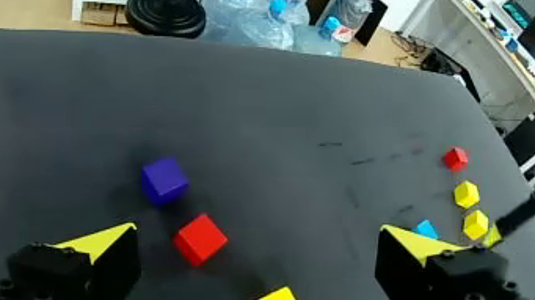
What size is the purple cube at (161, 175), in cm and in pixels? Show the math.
True size: about 3.7 cm
Endpoints: (154, 161), (173, 199)
Apparent size = sqrt((173 - 154)^2 + (199 - 161)^2) = 42 px
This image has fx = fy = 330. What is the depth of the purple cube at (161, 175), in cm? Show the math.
Depth = focal length * true size / apparent size = 330 * 3.7 / 42 = 29.1 cm
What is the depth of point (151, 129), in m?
0.33
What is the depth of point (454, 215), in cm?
43.2
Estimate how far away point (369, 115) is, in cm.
51.1
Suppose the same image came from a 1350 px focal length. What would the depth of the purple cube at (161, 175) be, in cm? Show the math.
Depth = focal length * true size / apparent size = 1350 * 3.7 / 42 = 118.9 cm
